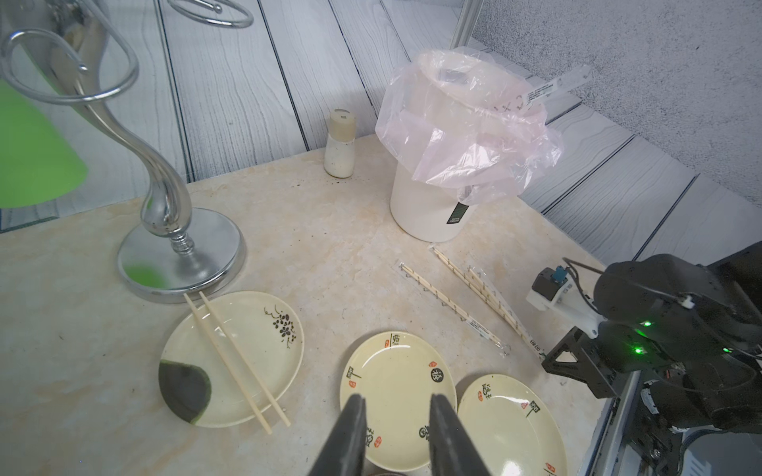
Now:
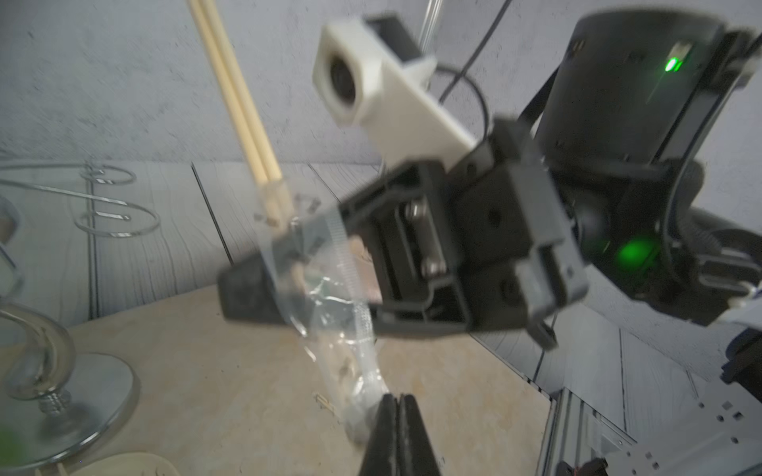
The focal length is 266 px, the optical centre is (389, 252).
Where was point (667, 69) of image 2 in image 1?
moved
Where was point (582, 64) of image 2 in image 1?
moved
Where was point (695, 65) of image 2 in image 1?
moved
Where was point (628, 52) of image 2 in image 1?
moved
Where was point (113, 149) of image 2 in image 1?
out of view
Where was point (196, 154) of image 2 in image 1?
out of view
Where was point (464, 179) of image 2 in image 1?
moved
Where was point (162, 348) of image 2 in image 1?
[256, 211]
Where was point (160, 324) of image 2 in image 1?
[249, 190]
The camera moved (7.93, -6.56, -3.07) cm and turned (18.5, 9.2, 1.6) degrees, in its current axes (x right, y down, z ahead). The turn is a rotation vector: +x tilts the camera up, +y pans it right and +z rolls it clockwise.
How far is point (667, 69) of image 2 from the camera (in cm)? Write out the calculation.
In image 1: it moved, so can't triangulate
Depth: about 9.9 cm
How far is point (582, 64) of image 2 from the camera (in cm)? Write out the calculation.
In image 1: it moved, so can't triangulate
Depth: about 11.3 cm
